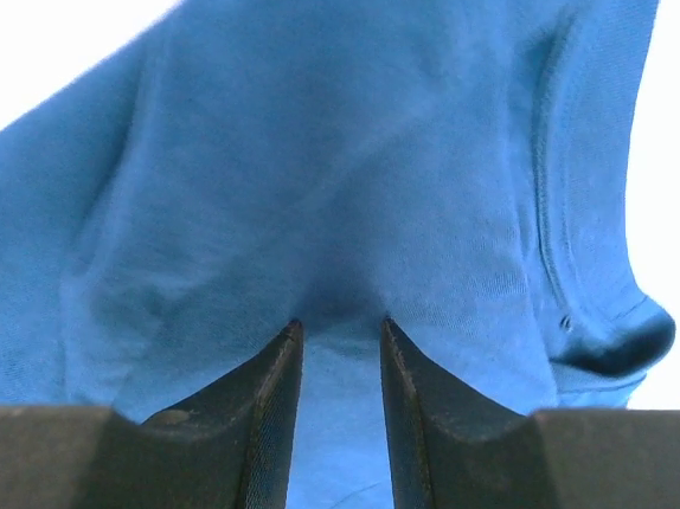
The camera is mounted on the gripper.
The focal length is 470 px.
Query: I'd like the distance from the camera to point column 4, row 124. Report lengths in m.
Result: 0.102 metres.
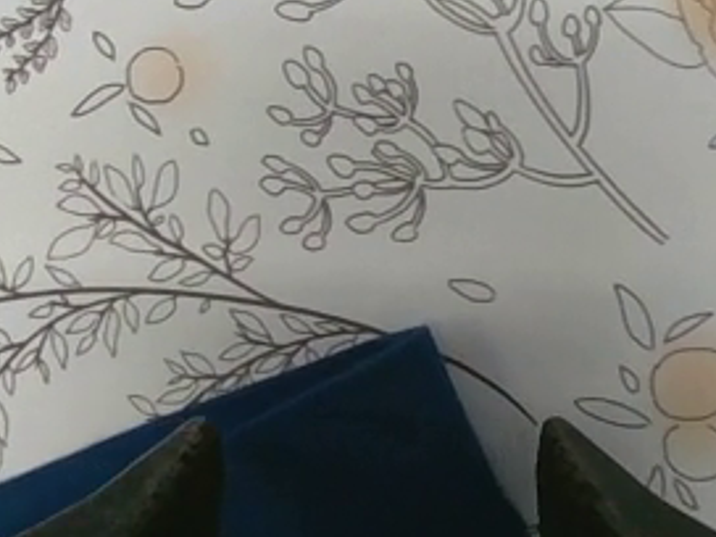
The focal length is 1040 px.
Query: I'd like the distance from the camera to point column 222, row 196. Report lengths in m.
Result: 0.161 metres.
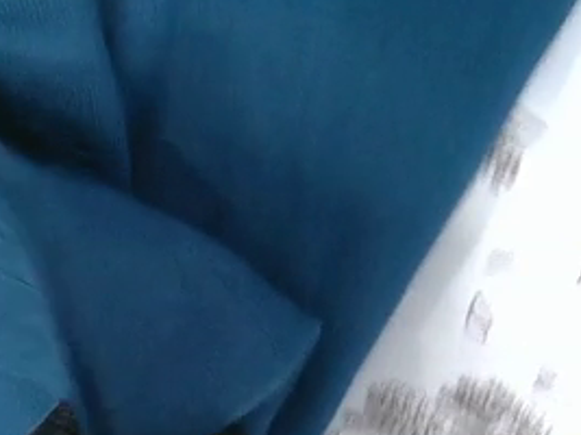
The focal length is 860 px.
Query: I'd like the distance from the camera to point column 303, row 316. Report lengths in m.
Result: 0.135 metres.
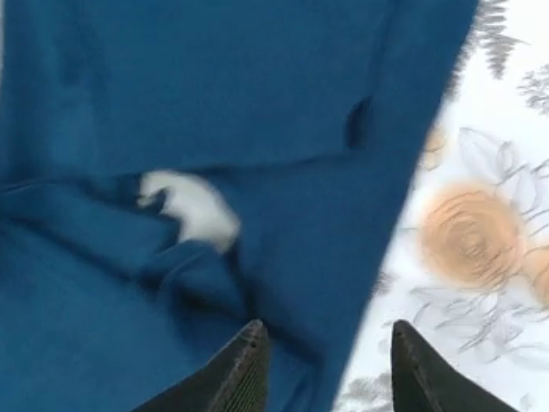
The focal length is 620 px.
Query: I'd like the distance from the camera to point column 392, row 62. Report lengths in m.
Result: 0.246 metres.
